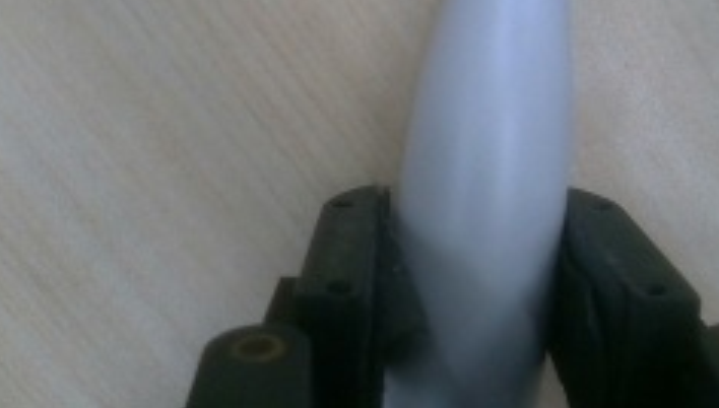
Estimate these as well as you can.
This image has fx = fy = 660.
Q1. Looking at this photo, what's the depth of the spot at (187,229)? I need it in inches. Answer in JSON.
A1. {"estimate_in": 4.5}

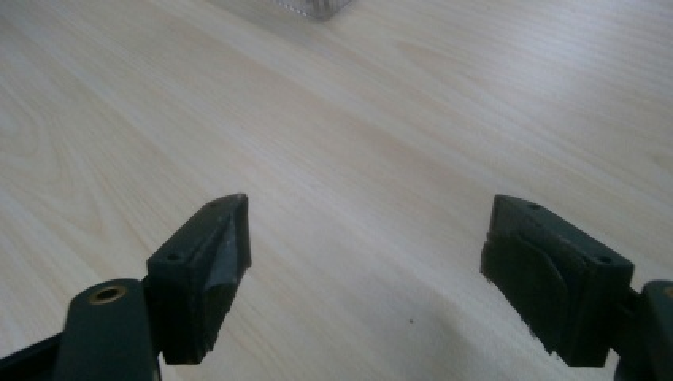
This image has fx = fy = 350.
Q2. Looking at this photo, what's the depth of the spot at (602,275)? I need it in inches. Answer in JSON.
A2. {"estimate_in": 2.5}

